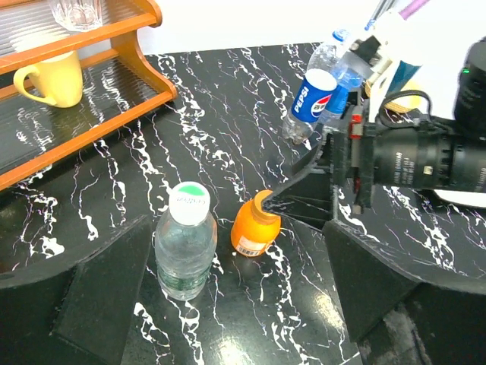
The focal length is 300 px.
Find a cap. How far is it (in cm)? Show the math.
Position in the image: (190, 199)
Edges: (189, 182), (189, 225)
Span in the image = 225 - 182 = 43 px
Real span ≈ 3.4 cm
Distance = focal length × real span / span in the image = 300 × 3.4 / 43 = 23.7 cm
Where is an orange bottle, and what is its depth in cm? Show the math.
Position in the image: (255, 228)
Edges: (240, 209), (275, 238)
Span in the image = √((275 - 240)² + (238 - 209)²) = 45 px
Real span ≈ 6.1 cm
Distance = focal length × real span / span in the image = 300 × 6.1 / 45 = 40.7 cm
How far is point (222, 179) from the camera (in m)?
0.528
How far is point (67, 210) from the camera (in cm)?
43.9
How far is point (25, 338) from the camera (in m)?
0.063
